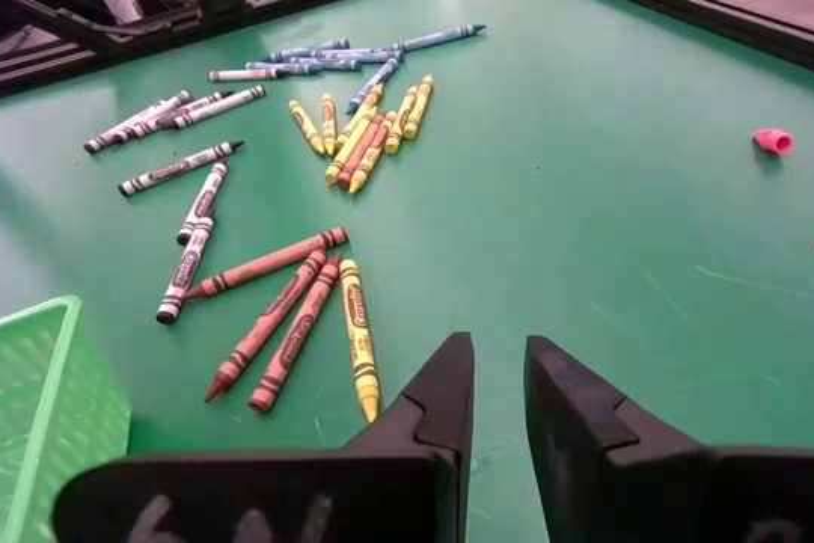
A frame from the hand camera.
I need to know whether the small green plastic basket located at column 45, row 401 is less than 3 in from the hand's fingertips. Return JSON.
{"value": false}
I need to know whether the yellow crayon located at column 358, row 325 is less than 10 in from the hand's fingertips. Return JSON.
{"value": true}
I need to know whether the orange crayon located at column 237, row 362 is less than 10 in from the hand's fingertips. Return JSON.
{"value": true}
